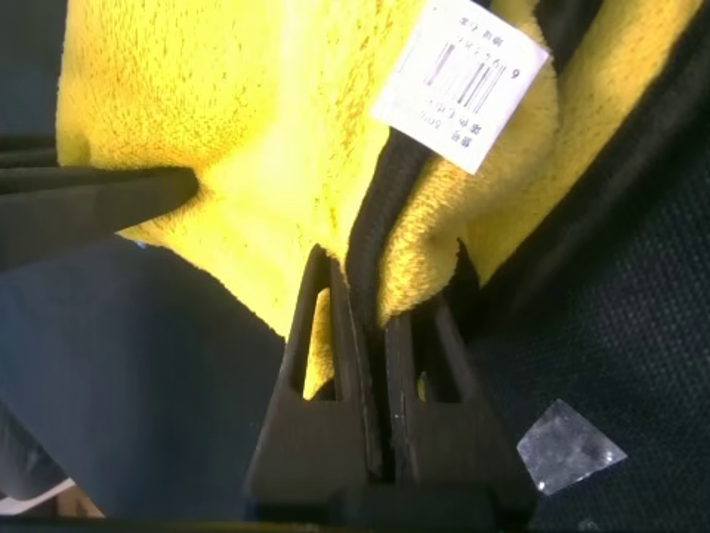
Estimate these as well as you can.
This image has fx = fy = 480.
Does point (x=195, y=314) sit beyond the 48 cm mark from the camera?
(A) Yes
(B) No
(B) No

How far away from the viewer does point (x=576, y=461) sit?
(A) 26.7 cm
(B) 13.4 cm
(B) 13.4 cm

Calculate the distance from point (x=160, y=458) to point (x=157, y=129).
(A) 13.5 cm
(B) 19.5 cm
(B) 19.5 cm

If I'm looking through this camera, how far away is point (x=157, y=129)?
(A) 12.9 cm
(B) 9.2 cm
(A) 12.9 cm

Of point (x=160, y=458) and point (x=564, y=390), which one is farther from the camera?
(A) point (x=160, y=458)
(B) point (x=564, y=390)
(A) point (x=160, y=458)

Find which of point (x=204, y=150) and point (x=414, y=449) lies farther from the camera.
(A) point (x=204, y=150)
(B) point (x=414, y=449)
(A) point (x=204, y=150)

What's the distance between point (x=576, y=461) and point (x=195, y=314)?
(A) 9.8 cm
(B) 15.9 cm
(B) 15.9 cm

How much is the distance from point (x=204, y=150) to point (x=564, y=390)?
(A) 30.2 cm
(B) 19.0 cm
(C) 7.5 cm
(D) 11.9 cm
(D) 11.9 cm

